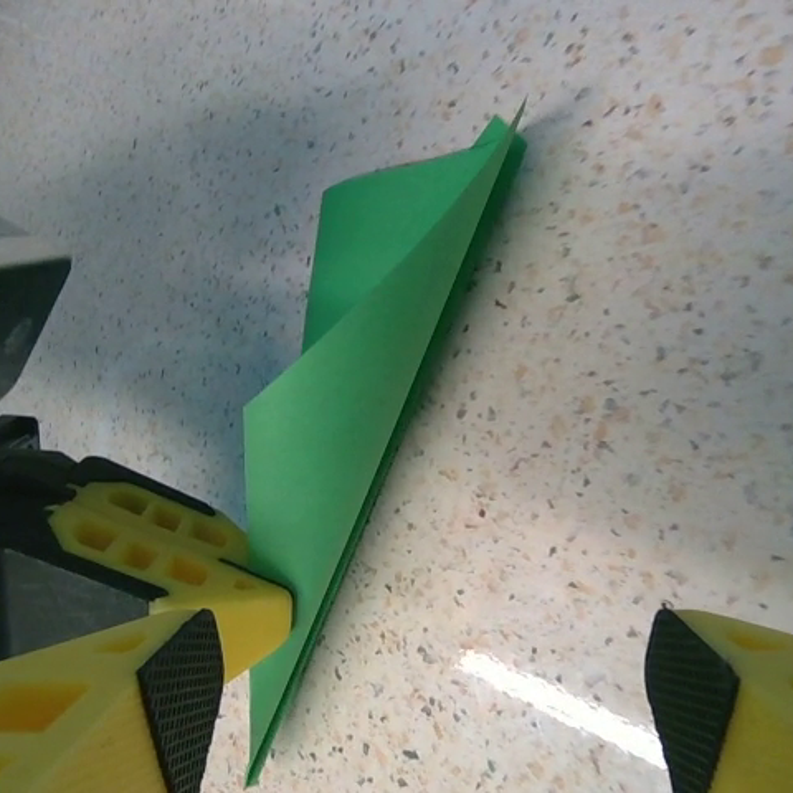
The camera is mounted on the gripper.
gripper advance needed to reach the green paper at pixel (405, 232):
125 millimetres.
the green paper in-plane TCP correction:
Left: 7 millimetres; up: 33 millimetres.
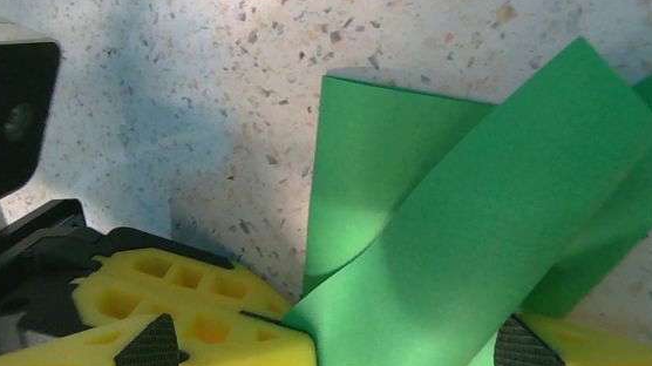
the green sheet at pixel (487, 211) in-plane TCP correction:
Right: 28 millimetres; up: 27 millimetres.
